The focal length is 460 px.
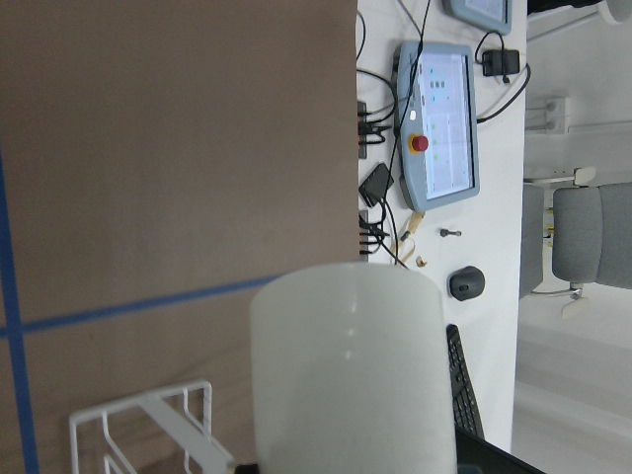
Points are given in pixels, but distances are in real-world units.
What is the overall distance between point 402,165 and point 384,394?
704 mm

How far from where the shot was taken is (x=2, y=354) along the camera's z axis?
0.362 meters

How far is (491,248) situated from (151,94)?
86.3 centimetres

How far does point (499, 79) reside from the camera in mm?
1013

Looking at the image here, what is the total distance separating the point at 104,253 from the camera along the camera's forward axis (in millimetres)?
406

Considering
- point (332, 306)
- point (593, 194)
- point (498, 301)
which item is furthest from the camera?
point (593, 194)

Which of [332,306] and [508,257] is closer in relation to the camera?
[332,306]

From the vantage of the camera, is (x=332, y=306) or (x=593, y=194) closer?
(x=332, y=306)

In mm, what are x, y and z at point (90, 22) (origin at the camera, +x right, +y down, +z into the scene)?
(-190, -179, 382)

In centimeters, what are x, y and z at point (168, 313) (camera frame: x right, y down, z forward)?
(-14.7, 7.7, 45.0)

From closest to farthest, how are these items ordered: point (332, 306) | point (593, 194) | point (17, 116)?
1. point (332, 306)
2. point (17, 116)
3. point (593, 194)

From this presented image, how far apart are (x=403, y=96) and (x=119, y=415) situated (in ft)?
2.032

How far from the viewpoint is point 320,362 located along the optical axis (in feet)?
0.402

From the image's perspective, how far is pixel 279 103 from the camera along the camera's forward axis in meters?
0.515

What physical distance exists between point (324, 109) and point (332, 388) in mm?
479

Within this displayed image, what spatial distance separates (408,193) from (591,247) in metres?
1.461

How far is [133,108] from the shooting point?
1.350 feet

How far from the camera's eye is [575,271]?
1.935 metres

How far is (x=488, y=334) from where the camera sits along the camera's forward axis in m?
1.090

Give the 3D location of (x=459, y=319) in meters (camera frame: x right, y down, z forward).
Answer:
(0.312, 0.184, 1.001)

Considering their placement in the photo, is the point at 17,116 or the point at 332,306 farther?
the point at 17,116

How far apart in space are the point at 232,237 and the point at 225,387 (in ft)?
0.544

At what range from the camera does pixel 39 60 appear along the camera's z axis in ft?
1.182
